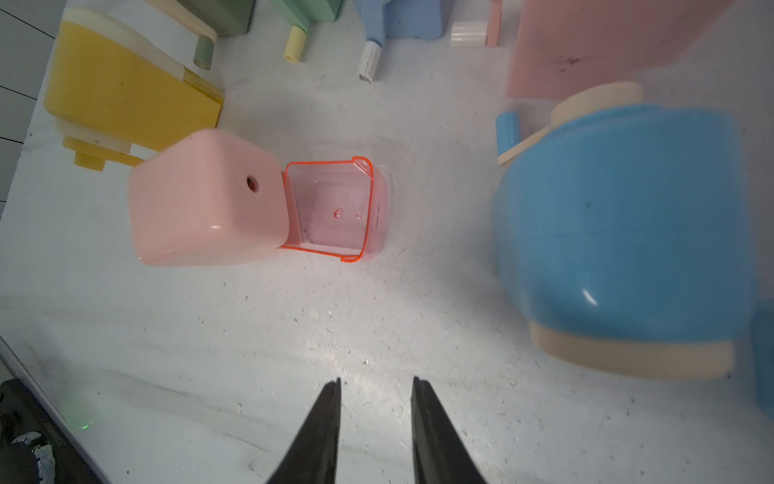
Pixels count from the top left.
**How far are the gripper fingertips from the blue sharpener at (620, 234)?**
around 8.6 centimetres

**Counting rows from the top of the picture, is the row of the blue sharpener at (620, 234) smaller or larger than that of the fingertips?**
smaller

